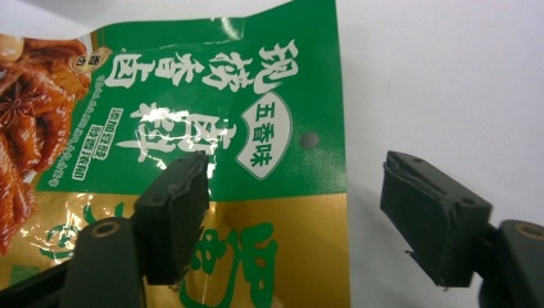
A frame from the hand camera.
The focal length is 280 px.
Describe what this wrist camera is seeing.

A shiny food packet with Chinese writing lies on a plain white surface, with a picture of glossy reddish-brown food on it. Two black gripper fingers reach in from the bottom of the view, one over the packet and the other over the bare surface.

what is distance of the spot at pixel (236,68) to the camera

14.3cm

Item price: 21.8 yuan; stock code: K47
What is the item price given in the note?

The item price is 21.8 yuan.

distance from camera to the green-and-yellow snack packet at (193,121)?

13.1cm

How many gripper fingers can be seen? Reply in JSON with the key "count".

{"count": 2}

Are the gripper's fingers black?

Yes, they are.

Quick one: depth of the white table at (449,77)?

14.1cm

